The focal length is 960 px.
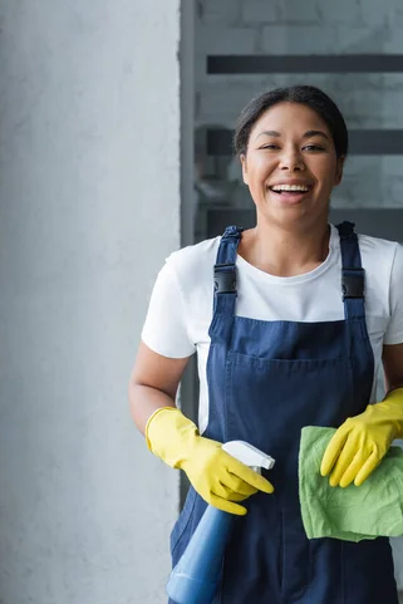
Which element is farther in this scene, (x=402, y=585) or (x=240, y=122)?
(x=402, y=585)

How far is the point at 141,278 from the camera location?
2204 millimetres

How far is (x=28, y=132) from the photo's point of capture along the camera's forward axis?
219 cm

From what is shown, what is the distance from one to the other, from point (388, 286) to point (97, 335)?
0.83m

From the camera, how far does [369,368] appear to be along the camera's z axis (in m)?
1.58

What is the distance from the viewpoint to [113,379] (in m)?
2.22

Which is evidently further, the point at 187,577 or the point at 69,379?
the point at 69,379

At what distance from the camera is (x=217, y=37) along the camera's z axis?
7.53 feet

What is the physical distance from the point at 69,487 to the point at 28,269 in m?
0.52

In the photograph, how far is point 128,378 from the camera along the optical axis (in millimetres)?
2219

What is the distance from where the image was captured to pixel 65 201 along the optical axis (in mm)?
2196

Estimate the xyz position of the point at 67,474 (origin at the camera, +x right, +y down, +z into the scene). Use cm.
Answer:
(-31, 40, 224)

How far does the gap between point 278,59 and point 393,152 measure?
1.18ft

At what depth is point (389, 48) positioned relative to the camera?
2.31m

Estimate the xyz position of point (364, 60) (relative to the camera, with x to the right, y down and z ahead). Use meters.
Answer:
(0.40, -0.58, 2.30)

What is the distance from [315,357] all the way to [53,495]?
3.11ft

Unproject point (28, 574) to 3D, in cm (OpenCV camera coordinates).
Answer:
(-41, 64, 227)

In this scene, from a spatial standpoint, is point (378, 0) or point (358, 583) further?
point (378, 0)

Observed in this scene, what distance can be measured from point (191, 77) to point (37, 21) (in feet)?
1.25

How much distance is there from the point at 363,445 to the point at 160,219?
88 cm

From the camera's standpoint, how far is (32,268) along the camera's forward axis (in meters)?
2.22
